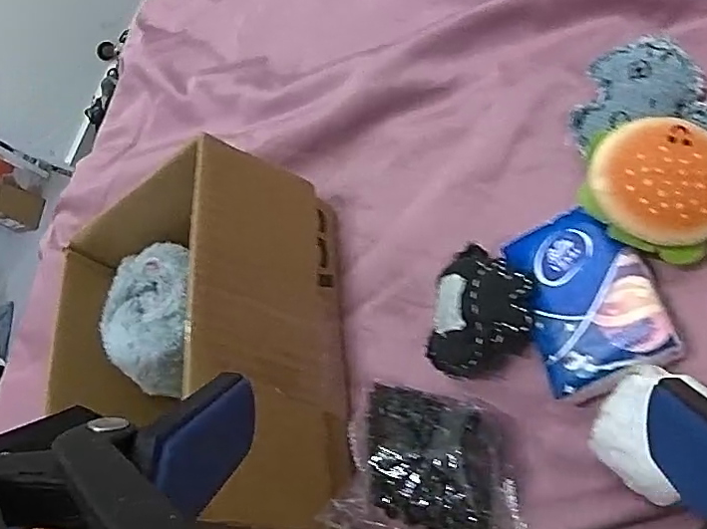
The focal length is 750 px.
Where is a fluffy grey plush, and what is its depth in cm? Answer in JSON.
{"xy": [149, 313], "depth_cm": 39.3}
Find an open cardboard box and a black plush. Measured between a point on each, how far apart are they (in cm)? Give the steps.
Open cardboard box: pixel (267, 269), depth ≈ 35.5 cm
Black plush: pixel (478, 313), depth ≈ 31.2 cm
Difference in the image plane ≈ 10.1 cm
Depth difference = 35.5 - 31.2 = 4.3 cm
Straight-line distance = sqrt(difference in the image plane^2 + depth difference^2) = sqrt(10.1^2 + 4.3^2) = 11.0 cm
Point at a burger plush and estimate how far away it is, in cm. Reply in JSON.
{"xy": [666, 177], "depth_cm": 27.6}
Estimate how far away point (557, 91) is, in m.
0.356
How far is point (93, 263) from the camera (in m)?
0.444
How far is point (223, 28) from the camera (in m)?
0.585
